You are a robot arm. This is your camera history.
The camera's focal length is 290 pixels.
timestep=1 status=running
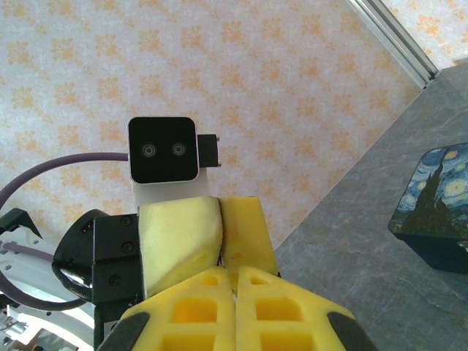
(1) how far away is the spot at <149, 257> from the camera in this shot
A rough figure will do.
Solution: approx. 10 centimetres
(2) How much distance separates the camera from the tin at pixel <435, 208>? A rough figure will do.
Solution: approx. 29 centimetres
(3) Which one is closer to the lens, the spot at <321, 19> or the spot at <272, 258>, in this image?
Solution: the spot at <272, 258>
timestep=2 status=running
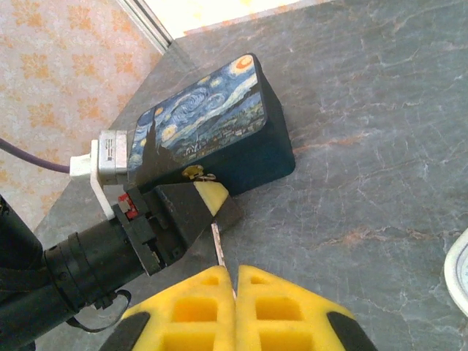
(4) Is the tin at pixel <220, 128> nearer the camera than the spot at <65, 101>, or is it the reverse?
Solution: the tin at pixel <220, 128>
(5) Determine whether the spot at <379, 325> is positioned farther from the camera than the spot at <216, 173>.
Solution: no
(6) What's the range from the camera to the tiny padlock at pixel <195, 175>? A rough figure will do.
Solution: approx. 28 centimetres
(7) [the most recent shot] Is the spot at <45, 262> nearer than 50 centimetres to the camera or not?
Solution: yes
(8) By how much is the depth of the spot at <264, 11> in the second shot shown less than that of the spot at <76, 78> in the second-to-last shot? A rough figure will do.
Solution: 11 centimetres
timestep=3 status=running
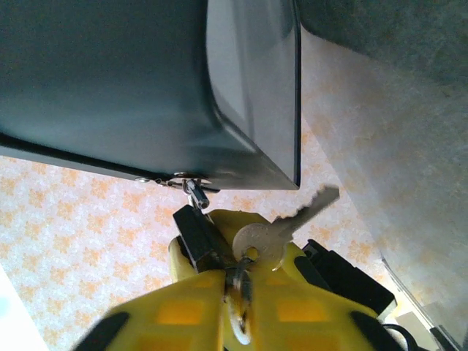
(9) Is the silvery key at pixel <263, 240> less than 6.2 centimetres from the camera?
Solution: no
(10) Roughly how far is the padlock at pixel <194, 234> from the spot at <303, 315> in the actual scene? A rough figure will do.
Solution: approx. 5 centimetres
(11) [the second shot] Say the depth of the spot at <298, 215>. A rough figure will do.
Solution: approx. 27 centimetres
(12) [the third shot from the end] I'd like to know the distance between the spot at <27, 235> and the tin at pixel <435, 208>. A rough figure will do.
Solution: approx. 46 centimetres
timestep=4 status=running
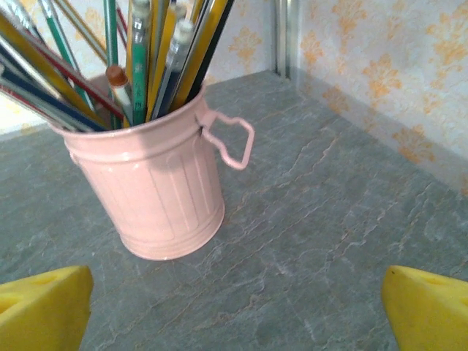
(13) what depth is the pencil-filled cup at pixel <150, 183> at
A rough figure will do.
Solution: approx. 17 centimetres
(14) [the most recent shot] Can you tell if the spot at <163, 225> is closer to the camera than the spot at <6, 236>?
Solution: yes
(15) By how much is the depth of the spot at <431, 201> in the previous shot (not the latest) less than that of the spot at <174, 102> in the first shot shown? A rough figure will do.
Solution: 51 centimetres
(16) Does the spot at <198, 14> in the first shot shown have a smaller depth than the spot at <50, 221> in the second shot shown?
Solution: no
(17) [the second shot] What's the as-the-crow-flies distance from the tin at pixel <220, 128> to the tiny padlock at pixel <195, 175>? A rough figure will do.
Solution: approx. 5 centimetres
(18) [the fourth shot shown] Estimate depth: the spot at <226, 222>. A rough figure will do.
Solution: approx. 24 centimetres
